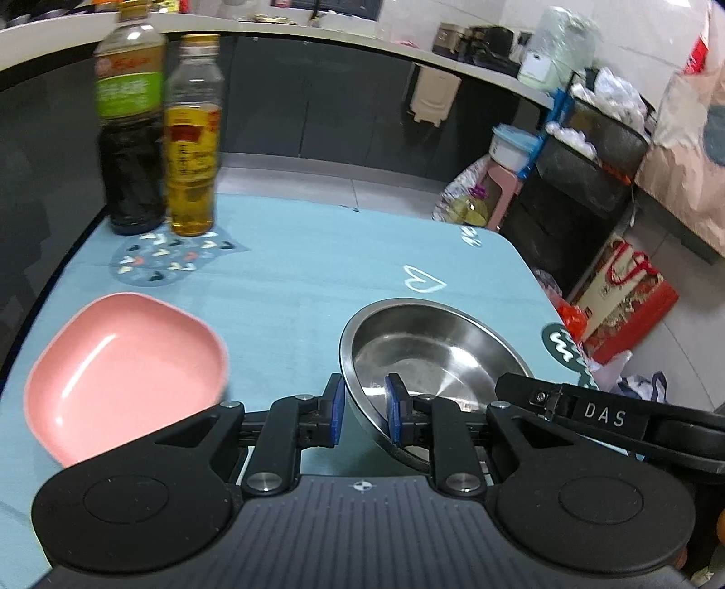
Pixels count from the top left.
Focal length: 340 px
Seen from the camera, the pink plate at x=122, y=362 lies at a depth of 203 millimetres.
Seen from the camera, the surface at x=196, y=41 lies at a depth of 206 millimetres.
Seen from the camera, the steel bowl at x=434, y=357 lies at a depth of 217 millimetres.
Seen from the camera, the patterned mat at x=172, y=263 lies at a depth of 300 millimetres.
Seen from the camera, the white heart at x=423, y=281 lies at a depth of 370 millimetres.
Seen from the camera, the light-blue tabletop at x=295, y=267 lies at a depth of 337 millimetres.
